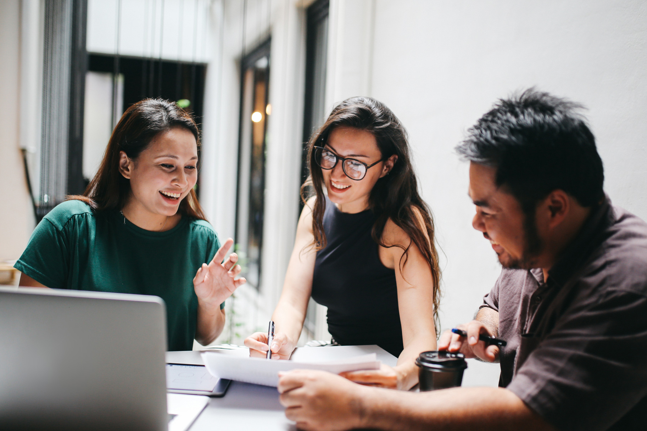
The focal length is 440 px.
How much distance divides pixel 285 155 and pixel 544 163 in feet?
10.2

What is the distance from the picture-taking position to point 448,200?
2235 mm

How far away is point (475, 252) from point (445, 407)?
1266mm

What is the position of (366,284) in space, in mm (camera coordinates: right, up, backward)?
(159, -254, -1602)

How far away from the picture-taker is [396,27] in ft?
9.34

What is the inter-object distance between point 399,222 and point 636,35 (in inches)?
35.4

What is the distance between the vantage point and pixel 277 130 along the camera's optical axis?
3996 millimetres

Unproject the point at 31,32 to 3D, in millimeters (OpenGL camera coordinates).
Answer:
(-2157, 1355, -3274)

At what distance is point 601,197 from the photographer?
0.89m

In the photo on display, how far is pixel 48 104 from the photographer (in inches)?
137

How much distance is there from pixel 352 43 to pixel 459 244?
1792mm

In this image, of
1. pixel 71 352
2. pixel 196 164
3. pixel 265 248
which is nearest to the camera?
pixel 71 352

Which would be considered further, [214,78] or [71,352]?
[214,78]

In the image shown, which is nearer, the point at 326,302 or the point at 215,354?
the point at 215,354

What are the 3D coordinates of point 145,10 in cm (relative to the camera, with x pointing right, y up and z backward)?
(-170, 196, -422)

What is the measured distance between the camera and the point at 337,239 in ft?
5.55

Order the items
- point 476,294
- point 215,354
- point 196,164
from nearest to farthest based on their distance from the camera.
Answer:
point 215,354 < point 196,164 < point 476,294

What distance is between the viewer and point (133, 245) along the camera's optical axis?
1539mm

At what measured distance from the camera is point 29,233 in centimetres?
337

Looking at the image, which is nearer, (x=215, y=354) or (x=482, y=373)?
(x=215, y=354)

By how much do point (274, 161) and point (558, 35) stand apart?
9.46ft

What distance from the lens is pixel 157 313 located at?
29.1 inches

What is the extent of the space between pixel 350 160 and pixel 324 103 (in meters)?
2.06
